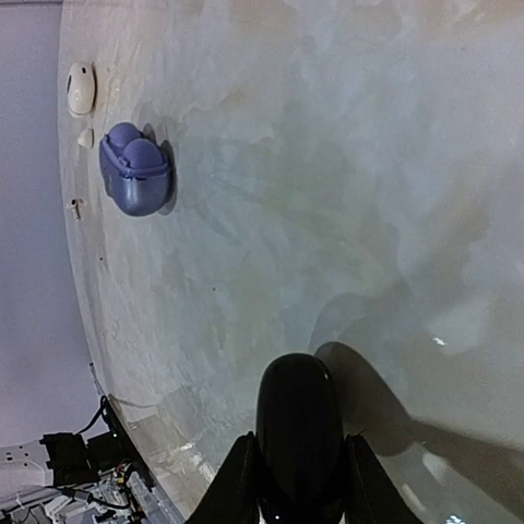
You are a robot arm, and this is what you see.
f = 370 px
Distance from the claw tips to the held case at (298, 420) is estimated at 17 mm.
